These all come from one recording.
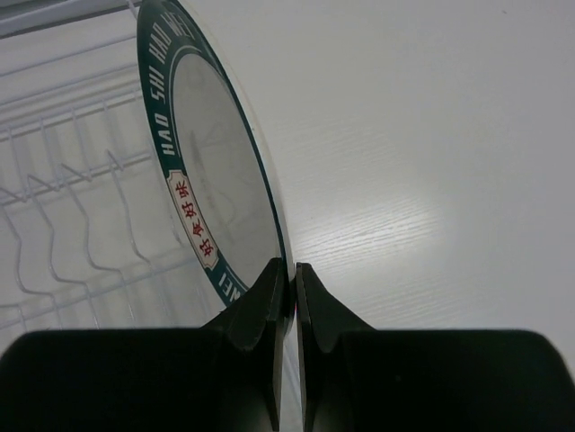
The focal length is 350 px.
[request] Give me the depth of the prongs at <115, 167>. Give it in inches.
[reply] 13.6 in
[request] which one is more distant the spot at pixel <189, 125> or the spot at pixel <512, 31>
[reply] the spot at pixel <512, 31>
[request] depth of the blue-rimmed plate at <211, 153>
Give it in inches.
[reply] 7.5 in
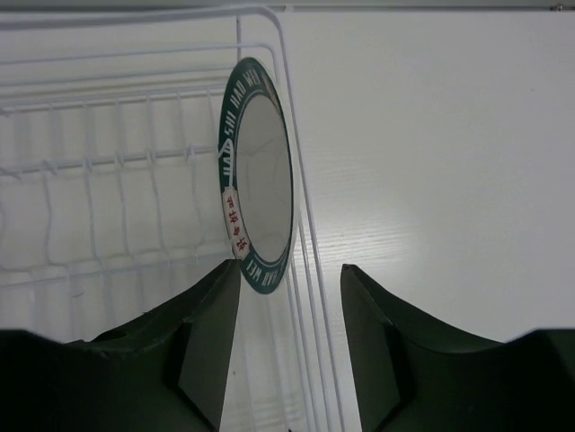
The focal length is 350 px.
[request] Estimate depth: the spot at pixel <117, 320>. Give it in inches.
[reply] 13.7 in
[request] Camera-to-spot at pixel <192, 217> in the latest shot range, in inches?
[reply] 14.5 in
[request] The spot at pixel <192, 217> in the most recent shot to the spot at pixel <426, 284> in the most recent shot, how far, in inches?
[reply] 10.4 in
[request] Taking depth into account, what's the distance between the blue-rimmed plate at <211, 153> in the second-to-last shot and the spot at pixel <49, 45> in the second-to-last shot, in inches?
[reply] 11.9 in
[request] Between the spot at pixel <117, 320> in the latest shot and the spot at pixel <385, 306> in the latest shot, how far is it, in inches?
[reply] 13.0 in
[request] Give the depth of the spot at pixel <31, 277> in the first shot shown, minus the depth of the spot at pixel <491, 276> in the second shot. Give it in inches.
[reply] -3.0 in
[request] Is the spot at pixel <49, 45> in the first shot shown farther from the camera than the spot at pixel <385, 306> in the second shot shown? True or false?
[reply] true
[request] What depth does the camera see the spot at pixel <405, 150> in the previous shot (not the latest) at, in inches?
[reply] 14.2 in
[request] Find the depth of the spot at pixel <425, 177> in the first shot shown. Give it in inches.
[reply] 14.1 in
